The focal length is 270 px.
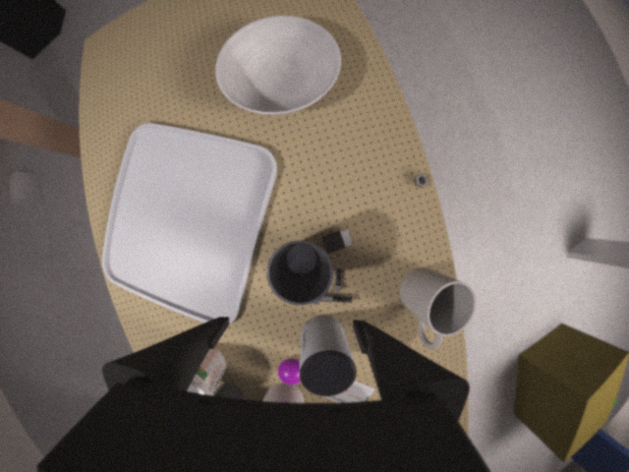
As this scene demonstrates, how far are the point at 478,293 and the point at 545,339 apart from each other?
834 millimetres

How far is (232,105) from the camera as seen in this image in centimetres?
37.0

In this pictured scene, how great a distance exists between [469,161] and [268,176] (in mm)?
1306

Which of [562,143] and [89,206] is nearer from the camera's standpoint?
[89,206]

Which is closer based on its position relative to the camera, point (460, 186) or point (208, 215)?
point (208, 215)

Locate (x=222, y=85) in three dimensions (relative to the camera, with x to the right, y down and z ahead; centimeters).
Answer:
(-13.0, -21.3, 32.1)

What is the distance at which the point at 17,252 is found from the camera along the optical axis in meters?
1.189

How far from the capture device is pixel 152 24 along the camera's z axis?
0.350 m

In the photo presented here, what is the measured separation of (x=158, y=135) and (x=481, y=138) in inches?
60.78

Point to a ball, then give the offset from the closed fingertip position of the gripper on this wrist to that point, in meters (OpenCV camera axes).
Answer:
[289,371], offset (-0.024, 0.151, 0.218)

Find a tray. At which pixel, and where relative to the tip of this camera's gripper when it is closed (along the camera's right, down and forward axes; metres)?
(187,219), offset (-0.181, -0.072, 0.236)

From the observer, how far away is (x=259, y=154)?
37.3cm

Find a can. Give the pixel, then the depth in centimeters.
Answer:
(325, 357), 27.2 centimeters

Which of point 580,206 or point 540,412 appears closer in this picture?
point 540,412

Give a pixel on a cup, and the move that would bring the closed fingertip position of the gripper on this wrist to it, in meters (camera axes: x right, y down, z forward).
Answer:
[300, 272], offset (-0.008, 0.006, 0.245)

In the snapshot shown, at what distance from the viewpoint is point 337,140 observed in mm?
378

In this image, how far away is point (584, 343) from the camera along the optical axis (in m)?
1.017

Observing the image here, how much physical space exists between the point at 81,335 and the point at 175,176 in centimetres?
181.4

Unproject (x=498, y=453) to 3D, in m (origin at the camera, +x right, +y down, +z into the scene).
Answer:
(1.667, 1.969, 1.421)

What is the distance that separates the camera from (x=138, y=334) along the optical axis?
1.269 feet

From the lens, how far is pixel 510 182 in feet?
4.162

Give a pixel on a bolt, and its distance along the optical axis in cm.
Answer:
(334, 299), 37.9 cm

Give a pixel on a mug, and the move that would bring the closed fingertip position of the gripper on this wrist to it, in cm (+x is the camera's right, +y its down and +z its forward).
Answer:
(444, 307), offset (21.0, 6.0, 22.2)
